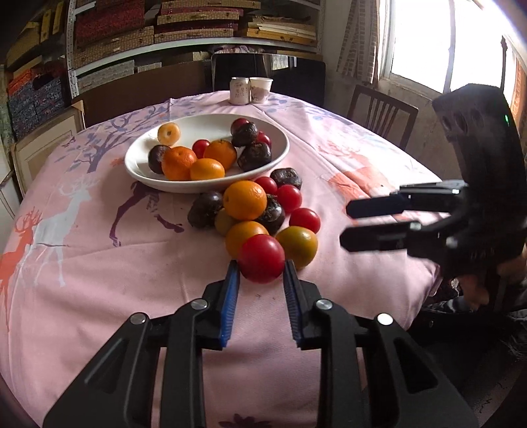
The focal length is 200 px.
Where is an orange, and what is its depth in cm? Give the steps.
Pixel: (244, 198)
Edge pixels: (223, 200), (266, 200)
Size in the image = 266 - 223 = 43 px
Real size ≈ 3.7 cm
Depth = focal length * real size / size in the image = 200 * 3.7 / 43 = 17.2 cm
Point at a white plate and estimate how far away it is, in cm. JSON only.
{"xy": [209, 126], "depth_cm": 37.5}
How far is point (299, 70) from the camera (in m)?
1.245
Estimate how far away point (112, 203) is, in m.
0.224
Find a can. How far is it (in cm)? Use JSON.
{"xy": [240, 87], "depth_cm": 52.7}
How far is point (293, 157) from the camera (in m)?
0.322
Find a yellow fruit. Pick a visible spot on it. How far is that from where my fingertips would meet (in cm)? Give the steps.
Where the fingertips would meet: at (260, 269), depth ≈ 13.1 cm
Yellow fruit: at (240, 232), depth ≈ 16.2 cm
Forward = object depth - fingertip depth = 16.2 - 13.1 = 3.1 cm
Right of the fingertips ≈ -1.6 cm
Down from the fingertips ≈ -2.2 cm
Straight-line distance = sqrt(forward^2 + right^2 + down^2) = sqrt(3.1^2 + (-1.6)^2 + (-2.2)^2) = 4.1 cm
